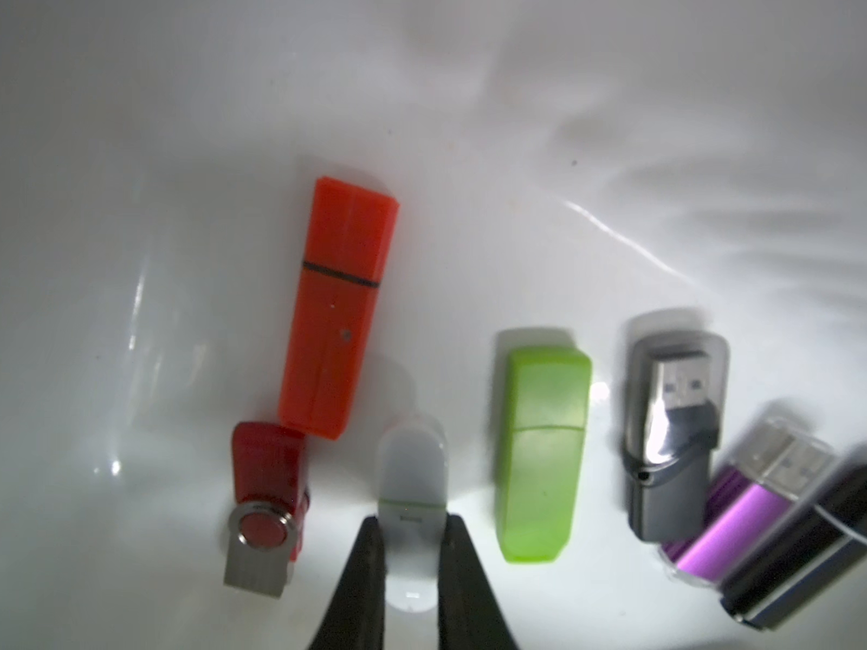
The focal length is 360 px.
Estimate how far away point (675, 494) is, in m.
0.095
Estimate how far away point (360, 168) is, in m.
0.076
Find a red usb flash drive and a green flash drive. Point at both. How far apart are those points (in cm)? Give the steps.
Red usb flash drive: at (354, 213), depth ≈ 7.4 cm
Green flash drive: at (549, 373), depth ≈ 8.5 cm
Offset in the image plane ≈ 5.4 cm
Depth offset = 8.5 - 7.4 = 1.1 cm
Straight-line distance = sqrt(offset in the image plane^2 + depth offset^2) = sqrt(5.4^2 + 1.1^2) = 5.5 cm
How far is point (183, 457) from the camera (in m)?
0.105
